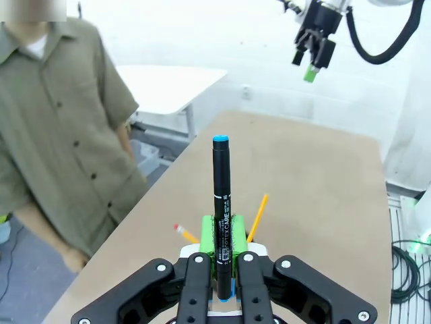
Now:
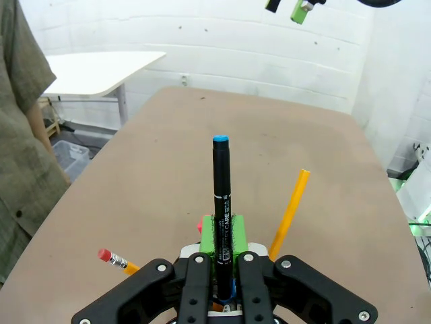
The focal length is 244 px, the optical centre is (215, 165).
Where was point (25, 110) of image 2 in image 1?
[115, 128]
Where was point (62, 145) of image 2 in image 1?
[134, 144]
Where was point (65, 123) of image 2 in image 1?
[136, 124]
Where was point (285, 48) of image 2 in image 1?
[337, 64]
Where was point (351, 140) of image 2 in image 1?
[367, 164]
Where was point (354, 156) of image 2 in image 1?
[364, 179]
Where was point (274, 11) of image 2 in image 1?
[298, 64]
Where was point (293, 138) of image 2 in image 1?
[316, 161]
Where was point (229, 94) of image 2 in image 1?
[274, 120]
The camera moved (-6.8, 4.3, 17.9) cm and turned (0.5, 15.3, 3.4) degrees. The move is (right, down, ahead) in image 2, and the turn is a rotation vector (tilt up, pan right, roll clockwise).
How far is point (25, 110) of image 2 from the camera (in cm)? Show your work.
Same point in image 1: (115, 128)
Lens distortion: too large to triangulate
Depth ≈ 42.0 cm
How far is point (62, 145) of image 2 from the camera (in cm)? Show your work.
Same point in image 1: (134, 144)
Lens distortion: too large to triangulate
Depth ≈ 159.7 cm
